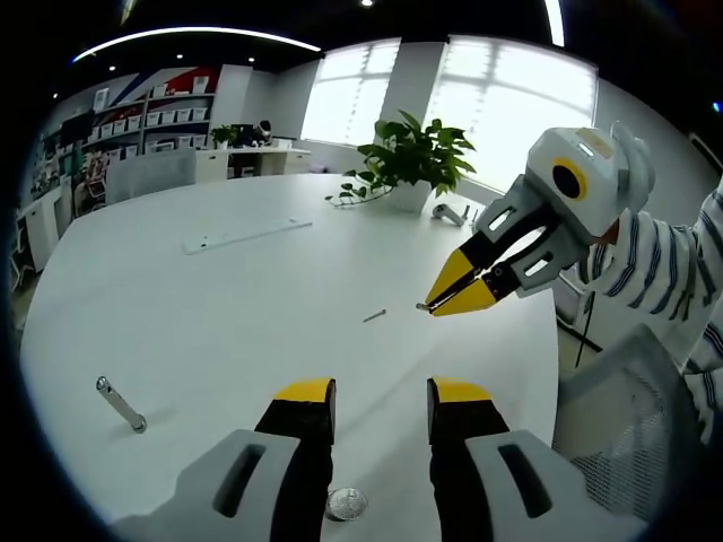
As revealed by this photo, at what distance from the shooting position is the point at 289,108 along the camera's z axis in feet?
11.056

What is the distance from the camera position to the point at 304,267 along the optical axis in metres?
0.367

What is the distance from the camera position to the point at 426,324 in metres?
0.314

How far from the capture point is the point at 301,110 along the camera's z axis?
3.246 meters

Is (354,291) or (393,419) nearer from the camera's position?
(393,419)

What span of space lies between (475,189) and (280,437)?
95.74 inches

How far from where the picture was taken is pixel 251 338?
0.223 meters

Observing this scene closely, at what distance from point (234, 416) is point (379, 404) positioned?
12.9 centimetres

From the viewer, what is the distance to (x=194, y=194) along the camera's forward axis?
0.571 m

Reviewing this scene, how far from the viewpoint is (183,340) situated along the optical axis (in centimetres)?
18.6

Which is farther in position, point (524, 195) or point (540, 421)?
point (540, 421)

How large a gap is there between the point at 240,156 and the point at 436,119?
3.237 m

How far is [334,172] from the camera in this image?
10.246 ft

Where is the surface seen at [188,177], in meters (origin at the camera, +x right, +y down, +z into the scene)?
(-0.742, -0.386, 0.659)

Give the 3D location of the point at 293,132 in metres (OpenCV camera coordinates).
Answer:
(-1.482, -2.520, 3.472)

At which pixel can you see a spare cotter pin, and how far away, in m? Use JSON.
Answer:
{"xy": [374, 316], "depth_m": 0.304}

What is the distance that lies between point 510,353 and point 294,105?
4680 millimetres

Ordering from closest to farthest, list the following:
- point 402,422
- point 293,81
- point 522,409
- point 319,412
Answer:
point 319,412 → point 402,422 → point 522,409 → point 293,81
